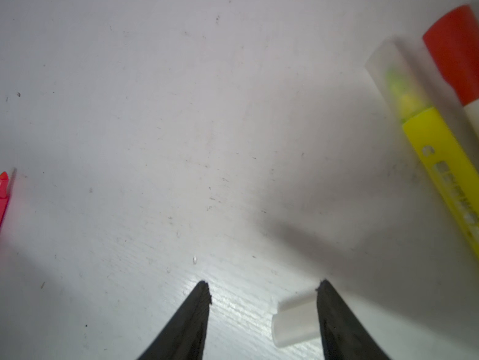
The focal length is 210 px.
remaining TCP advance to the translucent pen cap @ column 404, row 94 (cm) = 4.2
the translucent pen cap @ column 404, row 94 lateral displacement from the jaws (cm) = right by 6.9
